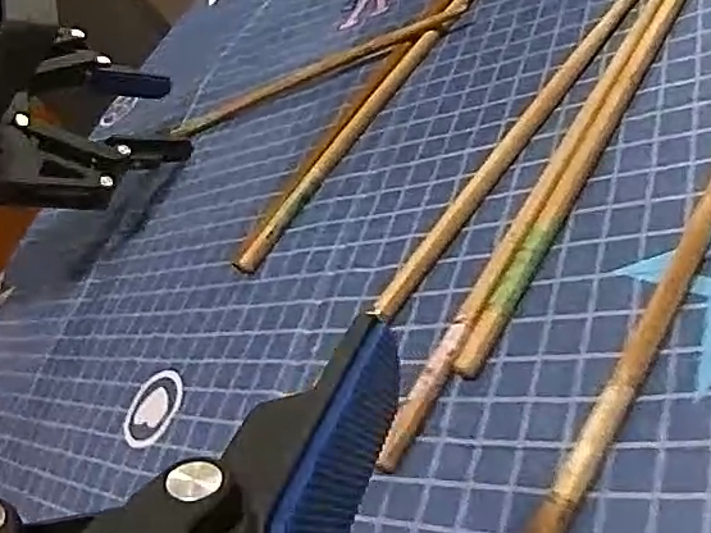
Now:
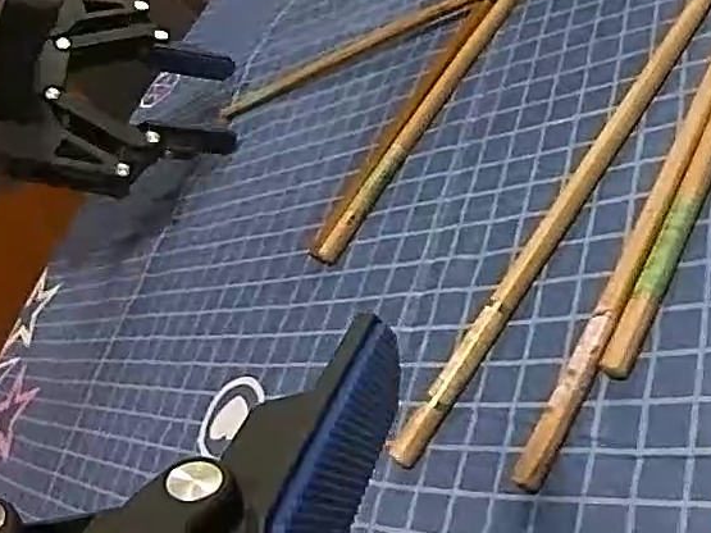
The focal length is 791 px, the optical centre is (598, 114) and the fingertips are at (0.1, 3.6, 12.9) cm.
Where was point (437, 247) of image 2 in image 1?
[338, 261]
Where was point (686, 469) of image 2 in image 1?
[514, 459]
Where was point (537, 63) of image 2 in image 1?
[442, 101]
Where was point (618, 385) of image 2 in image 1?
[468, 384]
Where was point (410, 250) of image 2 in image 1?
[316, 263]
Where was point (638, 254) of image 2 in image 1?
[496, 272]
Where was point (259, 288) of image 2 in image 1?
[187, 294]
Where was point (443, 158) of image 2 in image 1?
[353, 182]
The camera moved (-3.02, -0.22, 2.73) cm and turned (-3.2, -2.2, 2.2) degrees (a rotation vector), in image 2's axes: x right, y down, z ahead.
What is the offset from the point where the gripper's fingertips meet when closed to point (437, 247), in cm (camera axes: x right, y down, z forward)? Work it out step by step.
In image 1: (338, 261)
Lens distortion: too large to triangulate
Depth ≈ 25.5 cm
Right of the camera ≈ -5.3 cm
Down from the camera ≈ 4.4 cm
From the fingertips = (right, down, depth) - fingertips = (-5.3, 4.4, 25.5) - (0.1, 3.6, 12.9) = (-5.4, 0.8, 12.6) cm
Between the fingers? no
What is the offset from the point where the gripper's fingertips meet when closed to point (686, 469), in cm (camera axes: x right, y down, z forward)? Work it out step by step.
In image 1: (514, 459)
Lens distortion: too large to triangulate
Depth ≈ 16.1 cm
Right of the camera ≈ 1.9 cm
Down from the camera ≈ 7.8 cm
From the fingertips = (right, down, depth) - fingertips = (1.9, 7.8, 16.1) - (0.1, 3.6, 12.9) = (1.8, 4.2, 3.2) cm
Between the fingers? no
